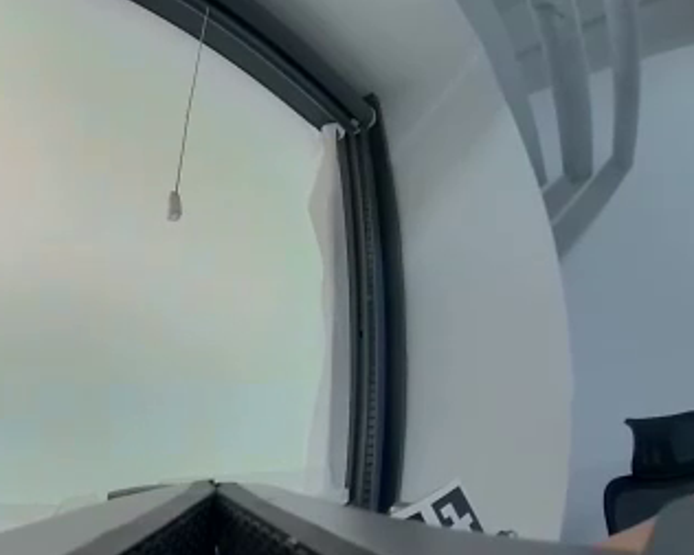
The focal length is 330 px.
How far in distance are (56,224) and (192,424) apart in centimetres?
27.0

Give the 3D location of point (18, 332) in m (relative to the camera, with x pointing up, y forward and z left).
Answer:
(-0.043, 0.189, 0.278)

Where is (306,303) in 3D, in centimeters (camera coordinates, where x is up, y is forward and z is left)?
(-4.3, 54.4, 6.4)

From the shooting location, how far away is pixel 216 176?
43.4cm

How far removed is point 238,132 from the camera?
1.614ft

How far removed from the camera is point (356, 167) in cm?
69.3

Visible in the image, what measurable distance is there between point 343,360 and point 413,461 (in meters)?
0.206

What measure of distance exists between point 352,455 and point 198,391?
0.304 metres

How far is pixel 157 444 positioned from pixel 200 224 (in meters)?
0.276

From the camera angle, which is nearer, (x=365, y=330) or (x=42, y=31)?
(x=42, y=31)

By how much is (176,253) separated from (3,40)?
34.3cm

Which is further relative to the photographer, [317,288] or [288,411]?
[317,288]

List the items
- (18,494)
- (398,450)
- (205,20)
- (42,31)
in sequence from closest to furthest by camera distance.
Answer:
(18,494), (42,31), (205,20), (398,450)

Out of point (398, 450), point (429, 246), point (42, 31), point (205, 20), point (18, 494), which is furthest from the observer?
point (429, 246)

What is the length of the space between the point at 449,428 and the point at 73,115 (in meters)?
0.677

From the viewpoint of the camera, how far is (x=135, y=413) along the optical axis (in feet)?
0.886

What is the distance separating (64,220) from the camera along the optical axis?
0.807 feet

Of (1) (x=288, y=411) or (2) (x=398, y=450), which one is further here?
(2) (x=398, y=450)

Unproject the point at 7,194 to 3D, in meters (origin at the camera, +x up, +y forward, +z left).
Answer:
(0.094, 0.199, 0.303)

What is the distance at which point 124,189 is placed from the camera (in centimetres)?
31.0

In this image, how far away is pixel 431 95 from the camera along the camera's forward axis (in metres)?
0.706

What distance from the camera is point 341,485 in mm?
508

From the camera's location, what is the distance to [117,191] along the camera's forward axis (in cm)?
30.2
